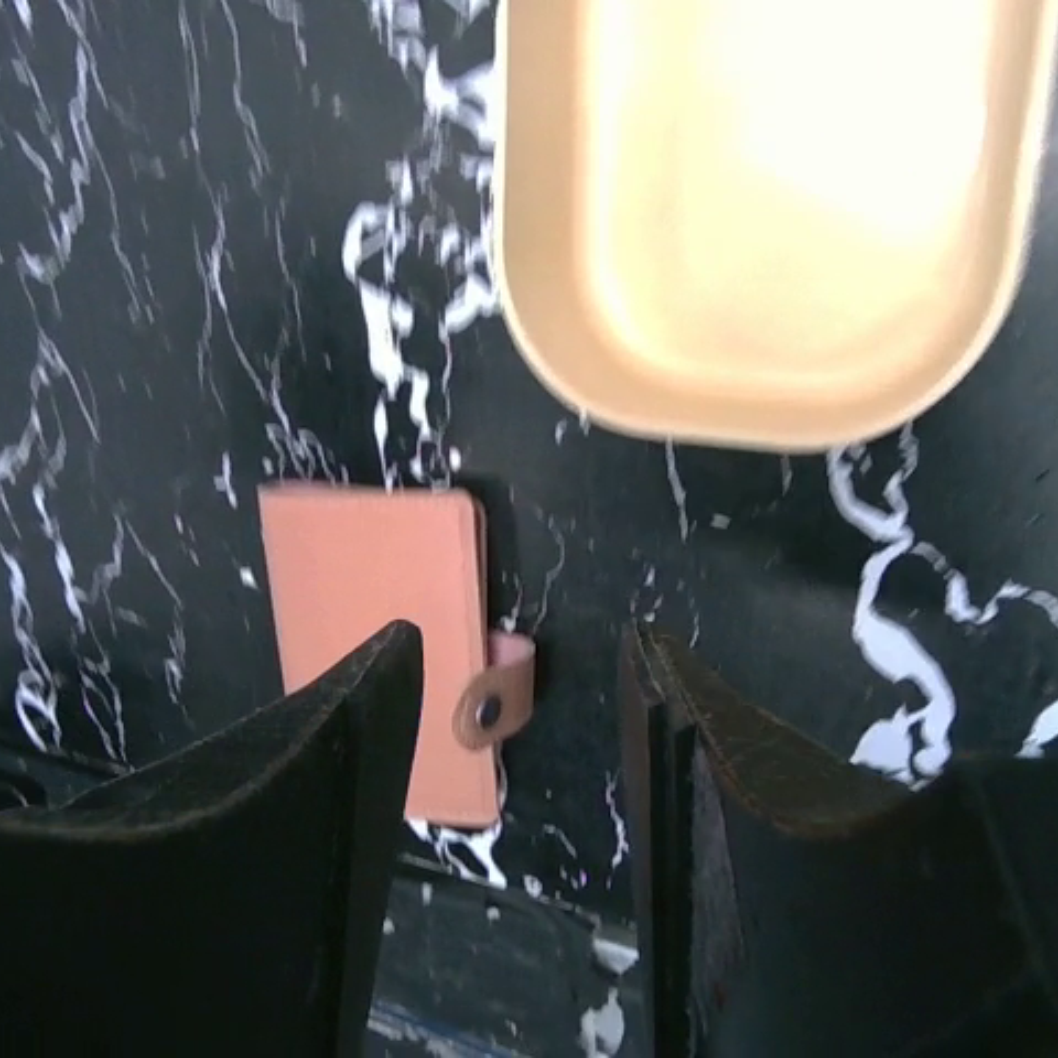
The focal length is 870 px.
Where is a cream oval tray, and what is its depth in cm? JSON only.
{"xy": [763, 199], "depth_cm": 19.9}
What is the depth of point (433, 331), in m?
0.245
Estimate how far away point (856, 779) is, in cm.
7.7
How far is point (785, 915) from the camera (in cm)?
5.3
